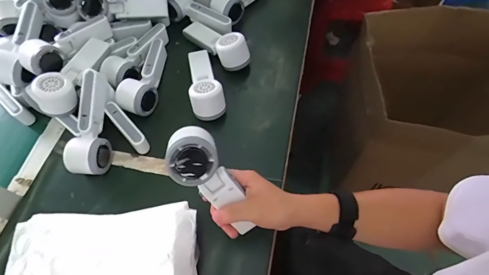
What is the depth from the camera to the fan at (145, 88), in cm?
59.3
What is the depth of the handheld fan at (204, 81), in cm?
58.0
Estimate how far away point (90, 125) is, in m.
0.495
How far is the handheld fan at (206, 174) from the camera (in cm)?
38.5
